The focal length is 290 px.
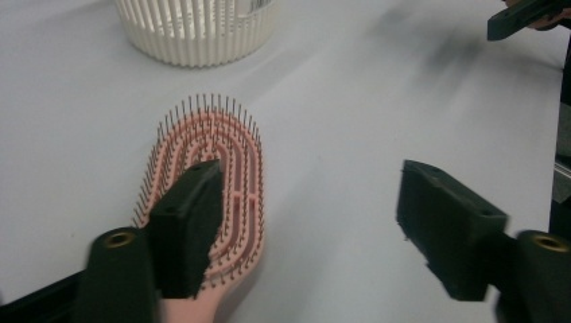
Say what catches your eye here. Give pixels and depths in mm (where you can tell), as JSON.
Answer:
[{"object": "basket", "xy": [195, 31], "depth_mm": 224}, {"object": "hairbrush", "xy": [214, 158]}]

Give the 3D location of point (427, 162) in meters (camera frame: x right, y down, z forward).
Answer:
(0.119, 0.000, 0.244)

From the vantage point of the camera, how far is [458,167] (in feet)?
0.81

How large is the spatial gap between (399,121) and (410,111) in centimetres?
2.1

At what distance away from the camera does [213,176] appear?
8.9 centimetres

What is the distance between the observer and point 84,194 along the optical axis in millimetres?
179

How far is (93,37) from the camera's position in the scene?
26.1 cm

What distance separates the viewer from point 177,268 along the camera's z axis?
6.9 cm

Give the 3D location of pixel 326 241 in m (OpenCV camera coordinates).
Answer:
(0.026, 0.052, 0.189)

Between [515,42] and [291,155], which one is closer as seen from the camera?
[291,155]

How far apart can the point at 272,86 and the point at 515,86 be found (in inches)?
10.98

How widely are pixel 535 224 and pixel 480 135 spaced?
0.09 meters

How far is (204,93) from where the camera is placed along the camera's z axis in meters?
0.25

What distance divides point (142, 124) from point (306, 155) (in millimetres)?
125

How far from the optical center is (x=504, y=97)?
1.031 feet

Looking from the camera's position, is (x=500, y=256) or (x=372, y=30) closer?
(x=500, y=256)

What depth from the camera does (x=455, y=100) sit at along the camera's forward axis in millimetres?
299

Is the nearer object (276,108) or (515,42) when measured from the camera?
(276,108)
